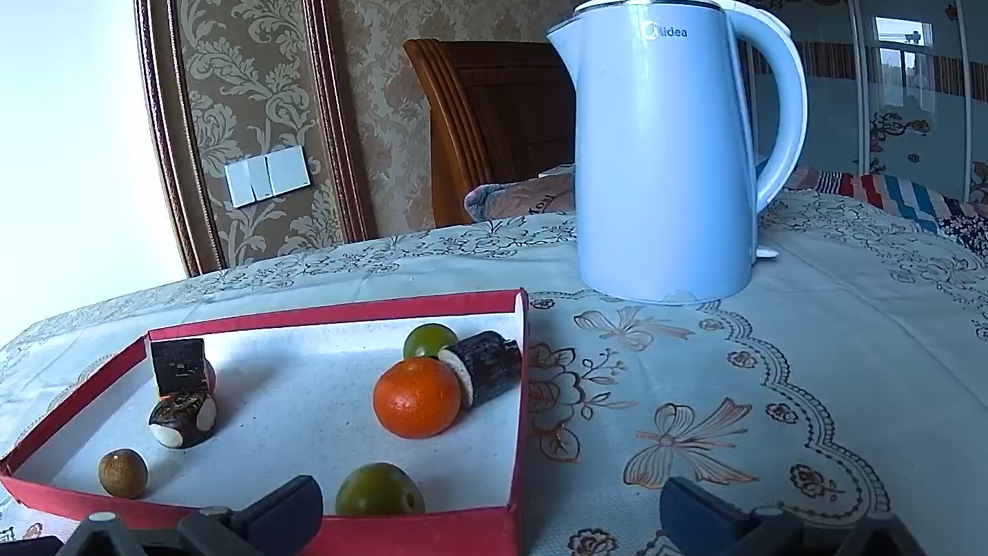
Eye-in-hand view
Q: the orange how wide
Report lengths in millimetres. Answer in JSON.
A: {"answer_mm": 43}
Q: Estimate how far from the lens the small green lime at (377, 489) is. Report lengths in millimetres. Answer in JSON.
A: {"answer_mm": 178}
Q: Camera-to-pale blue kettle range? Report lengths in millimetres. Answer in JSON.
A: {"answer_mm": 338}
